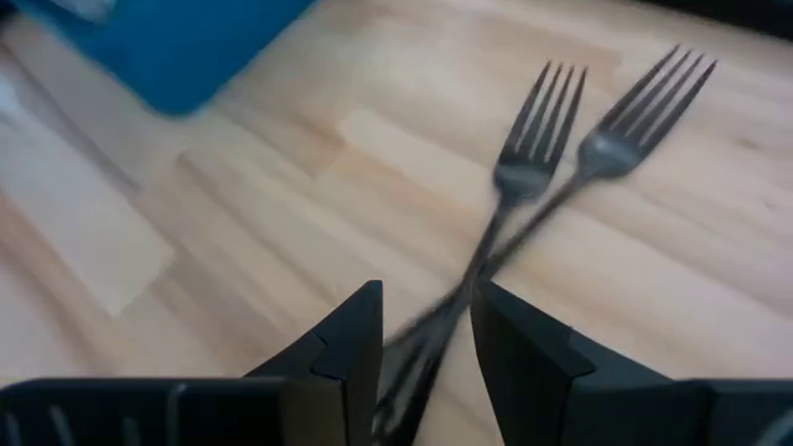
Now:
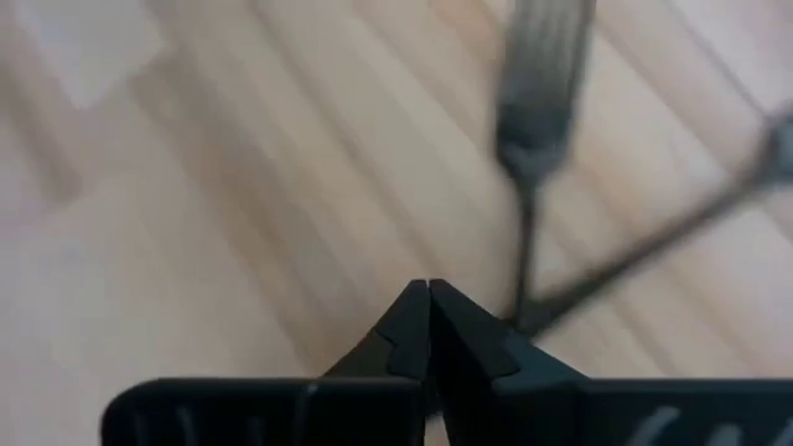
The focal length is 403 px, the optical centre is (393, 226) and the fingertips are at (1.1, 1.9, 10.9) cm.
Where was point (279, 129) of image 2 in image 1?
[262, 288]
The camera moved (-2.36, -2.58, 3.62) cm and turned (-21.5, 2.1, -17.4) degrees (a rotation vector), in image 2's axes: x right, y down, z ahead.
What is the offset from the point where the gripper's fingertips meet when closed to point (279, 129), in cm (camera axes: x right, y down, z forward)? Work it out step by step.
Same point in image 1: (262, 288)
Lens distortion: small
With the camera's turn undone = (262, 288) rotated by (21.5, -2.1, 17.4) degrees = (251, 90)
Shift in y = 90 − 129 = -39 px
Pixels from centre = 90 − 226 = -136 px
Depth = (focal length × move down − pixels from centre × move ahead) ÷ shift = (403 × (-2.58) − (-136) × 3.62) ÷ (-39) = (-1039.74 − (-492.32)) ÷ (-39) = -547.42 ÷ (-39) = 14.0 cm
Right of the camera = (x − centre x) × depth ÷ focal length = (279 − 393) × 14.0 ÷ 403 = -4.0 cm
Down from the camera = (y − centre y) × depth ÷ focal length = (129 − 226) × 14.0 ÷ 403 = -3.4 cm
Offset = (right, down, depth) − fingertips = (-4.0, -3.4, 14.0) − (1.1, 1.9, 10.9) = (-5.1, -5.3, 3.1) cm
Between the fingers? no
